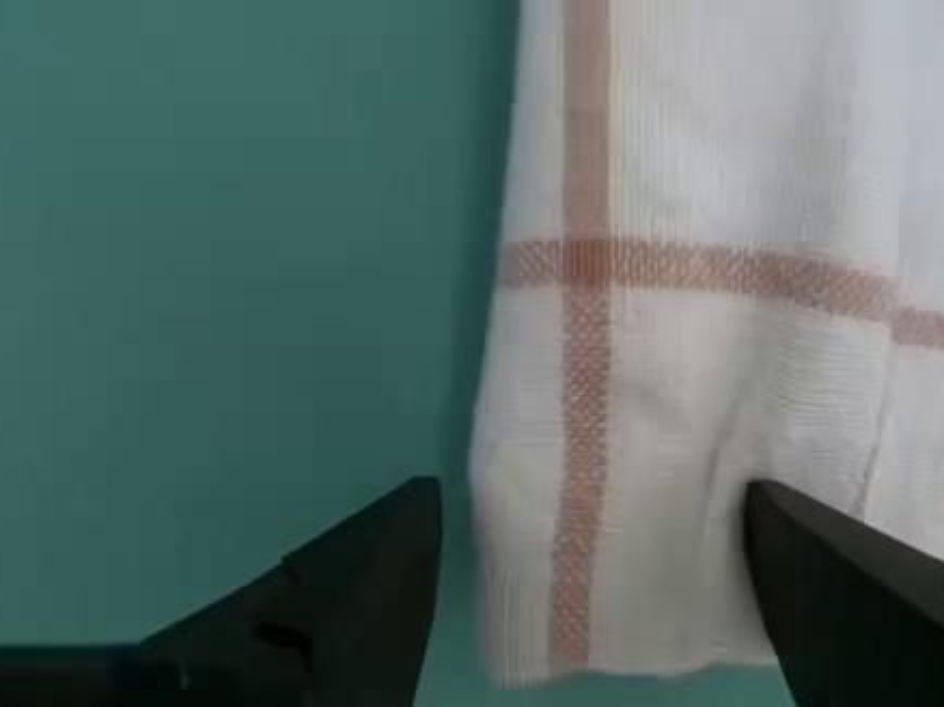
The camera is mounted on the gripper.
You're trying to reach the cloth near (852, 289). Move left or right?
To grasp the cloth near (852, 289), the jaws have to slide right.
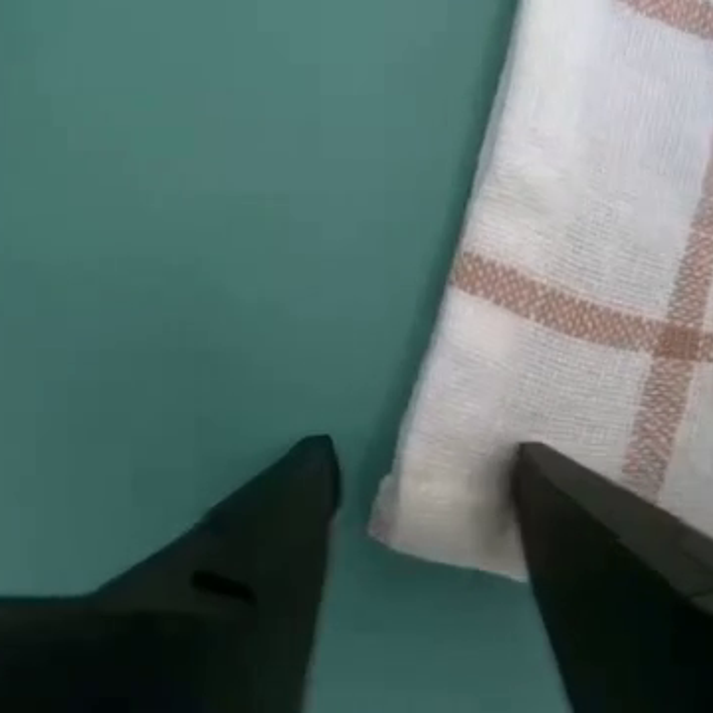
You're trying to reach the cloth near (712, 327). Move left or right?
To grasp the cloth near (712, 327), the jaws have to slide right.
